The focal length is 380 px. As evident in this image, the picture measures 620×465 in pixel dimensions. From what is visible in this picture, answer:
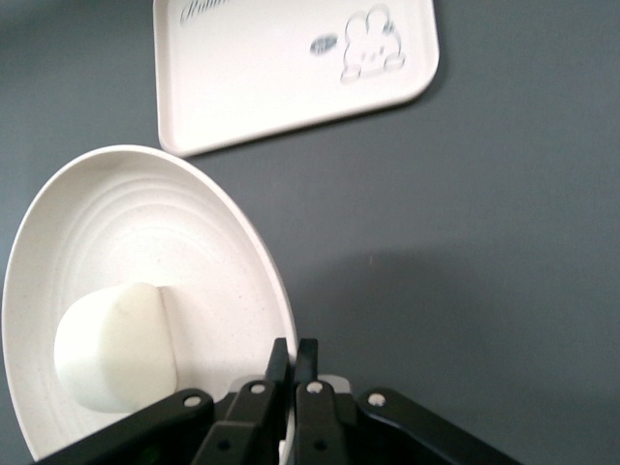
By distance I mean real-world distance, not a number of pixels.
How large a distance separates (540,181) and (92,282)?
0.312 meters

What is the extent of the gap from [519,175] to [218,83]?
305 mm

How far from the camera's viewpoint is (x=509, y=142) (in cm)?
29.4

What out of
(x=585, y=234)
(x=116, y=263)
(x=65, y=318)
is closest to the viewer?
(x=65, y=318)

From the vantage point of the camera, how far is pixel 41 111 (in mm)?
509

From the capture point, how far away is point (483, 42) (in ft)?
1.001

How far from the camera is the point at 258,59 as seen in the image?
15.00 inches

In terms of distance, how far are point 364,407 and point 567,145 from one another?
272 millimetres

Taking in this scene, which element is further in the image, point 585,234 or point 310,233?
point 310,233

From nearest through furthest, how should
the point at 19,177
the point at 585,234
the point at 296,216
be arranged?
the point at 585,234, the point at 296,216, the point at 19,177

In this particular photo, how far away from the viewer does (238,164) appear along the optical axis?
0.386 m

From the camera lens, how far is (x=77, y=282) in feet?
0.669

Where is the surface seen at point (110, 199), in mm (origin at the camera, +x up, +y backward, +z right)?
(18, -189, -102)

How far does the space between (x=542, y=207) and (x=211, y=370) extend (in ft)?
0.856

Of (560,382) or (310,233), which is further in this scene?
(310,233)

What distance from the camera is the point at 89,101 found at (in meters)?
0.475

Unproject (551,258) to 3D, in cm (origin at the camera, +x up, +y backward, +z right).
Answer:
(-1.8, -27.9, 18.0)

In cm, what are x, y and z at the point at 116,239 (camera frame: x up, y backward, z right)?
(-0.3, -19.4, -10.2)

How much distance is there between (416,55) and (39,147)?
500 millimetres

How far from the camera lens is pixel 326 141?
351mm

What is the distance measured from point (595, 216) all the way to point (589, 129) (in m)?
0.065

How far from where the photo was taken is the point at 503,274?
29.0cm

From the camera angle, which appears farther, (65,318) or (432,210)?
(432,210)
